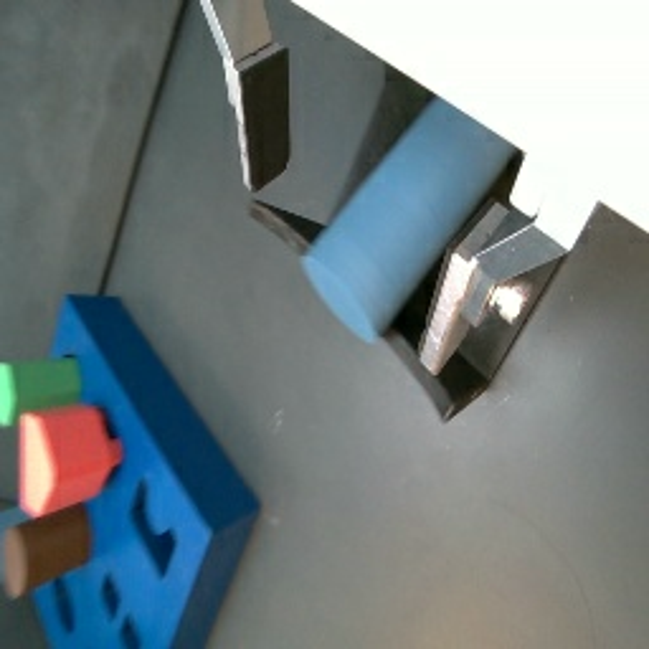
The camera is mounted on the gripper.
Question: Need to know if point [209, 447] is further from the camera than point [379, 467]. True or false?
Answer: True

Question: How far is point [381, 414] from where the picture was taken? Round it. Spell it out.
Answer: Twenty-four centimetres

Question: Checking: how far is point [130, 193] from my camera right now? Round it. Spell it out.
Answer: Thirty-eight centimetres

Question: Give me the range from the camera to point [310, 105]. Round it. Spell it out.
Answer: Twenty-seven centimetres

